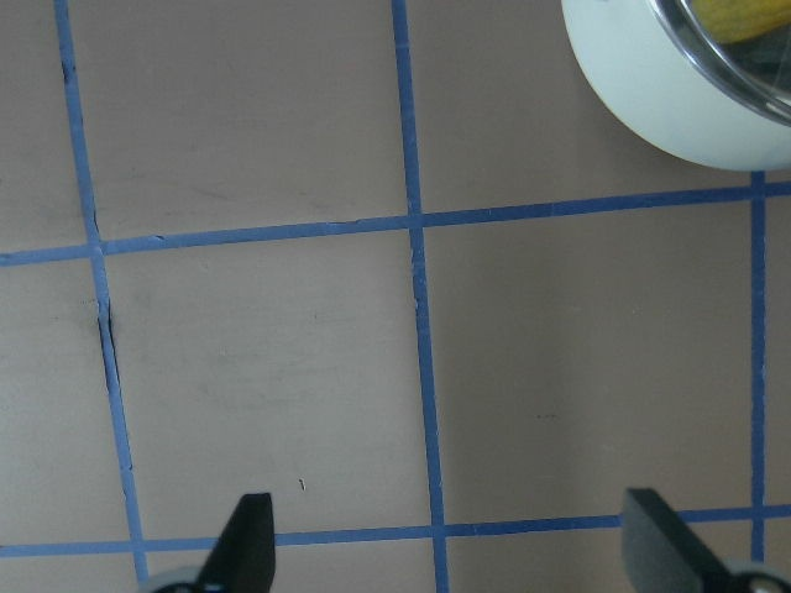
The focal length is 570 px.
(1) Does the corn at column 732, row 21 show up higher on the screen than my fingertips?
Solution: yes
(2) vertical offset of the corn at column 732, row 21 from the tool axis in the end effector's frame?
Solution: 19.7 cm up
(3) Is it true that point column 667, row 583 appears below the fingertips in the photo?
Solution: yes
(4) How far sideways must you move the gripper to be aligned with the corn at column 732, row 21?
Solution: 17.7 cm to the right
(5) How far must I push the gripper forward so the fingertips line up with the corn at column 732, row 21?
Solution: 18.3 cm
